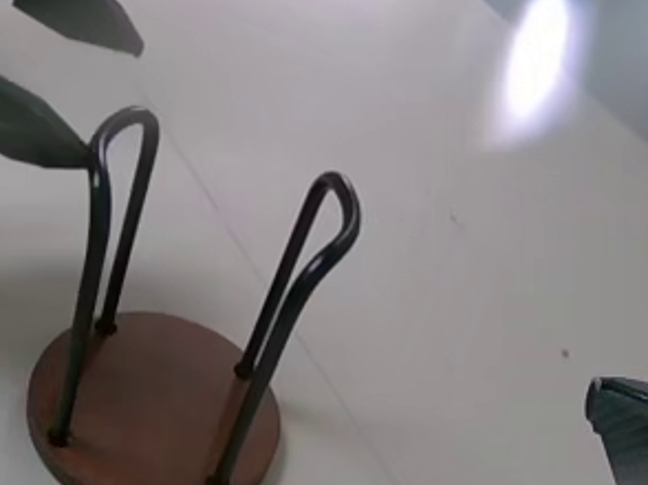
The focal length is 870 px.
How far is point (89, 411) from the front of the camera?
12.83 inches

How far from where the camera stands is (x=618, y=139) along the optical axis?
2.489ft

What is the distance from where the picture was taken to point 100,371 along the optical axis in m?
0.344

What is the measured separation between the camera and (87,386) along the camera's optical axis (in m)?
0.335

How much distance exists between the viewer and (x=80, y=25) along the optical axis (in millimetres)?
333

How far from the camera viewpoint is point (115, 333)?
0.362m

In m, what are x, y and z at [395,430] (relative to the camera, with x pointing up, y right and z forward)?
(-0.084, 0.031, 0.389)

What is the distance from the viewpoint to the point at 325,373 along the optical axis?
1.313ft

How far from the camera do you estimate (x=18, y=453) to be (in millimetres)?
311

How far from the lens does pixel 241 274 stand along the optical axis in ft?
1.415

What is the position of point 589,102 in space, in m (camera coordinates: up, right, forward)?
(0.119, 0.227, 0.803)
